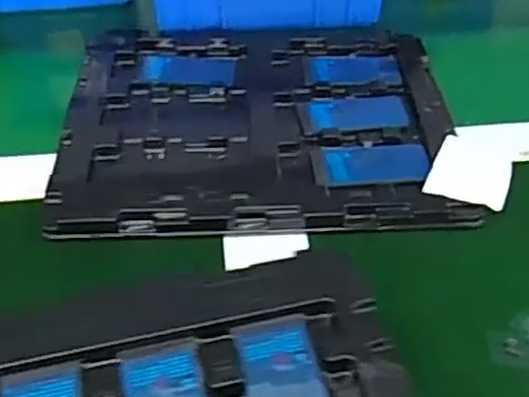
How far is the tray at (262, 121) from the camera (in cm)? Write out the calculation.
Opposite edges: (42, 215), (484, 209)
Real span ≈ 32.1 cm
Span in pixels = sqrt((484 - 42)^2 + (215 - 209)^2) = 442 px
Focal length ≈ 690 px
Depth = focal length * real span / span in pixels = 690 * 32.1 / 442 = 50.1 cm
